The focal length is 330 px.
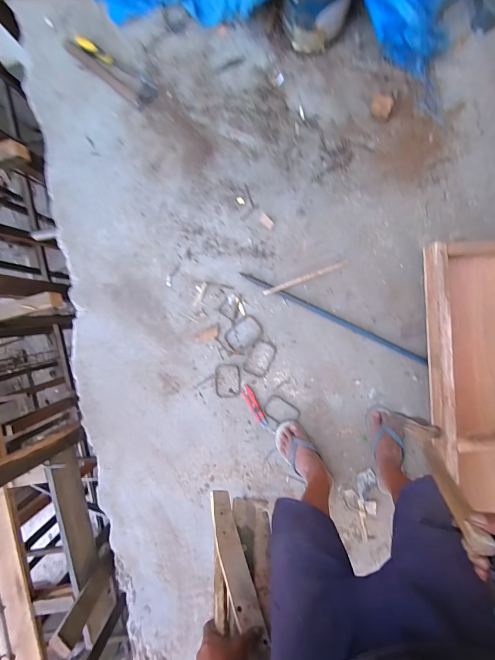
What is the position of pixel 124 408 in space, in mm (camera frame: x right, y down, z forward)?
(-432, 278, 1173)

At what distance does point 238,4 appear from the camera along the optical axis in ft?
3.35

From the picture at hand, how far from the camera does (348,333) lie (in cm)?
109.2

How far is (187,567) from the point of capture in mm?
1182

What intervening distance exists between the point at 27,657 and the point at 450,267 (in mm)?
1935

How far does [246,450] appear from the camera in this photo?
3.774ft

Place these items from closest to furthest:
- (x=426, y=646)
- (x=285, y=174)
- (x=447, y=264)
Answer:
(x=426, y=646), (x=447, y=264), (x=285, y=174)

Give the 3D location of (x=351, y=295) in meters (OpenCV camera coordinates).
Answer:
(0.339, -0.113, 1.088)

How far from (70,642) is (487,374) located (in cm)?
150.0

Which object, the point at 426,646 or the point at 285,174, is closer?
the point at 426,646

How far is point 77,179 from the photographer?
1.13 metres

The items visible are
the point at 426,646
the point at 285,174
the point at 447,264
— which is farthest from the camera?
the point at 285,174

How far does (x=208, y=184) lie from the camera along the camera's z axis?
110.3 cm

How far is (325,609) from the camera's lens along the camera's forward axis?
0.54 meters

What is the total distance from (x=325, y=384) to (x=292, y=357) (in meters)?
0.14

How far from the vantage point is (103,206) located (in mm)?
1122

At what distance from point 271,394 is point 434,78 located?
110.6cm

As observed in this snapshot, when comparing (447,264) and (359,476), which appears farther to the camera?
(359,476)

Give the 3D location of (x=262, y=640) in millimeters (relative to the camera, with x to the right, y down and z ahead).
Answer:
(27, 564, 606)

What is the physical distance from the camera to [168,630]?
3.993ft

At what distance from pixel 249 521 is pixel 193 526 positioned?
457mm

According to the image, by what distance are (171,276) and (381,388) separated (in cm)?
79.3
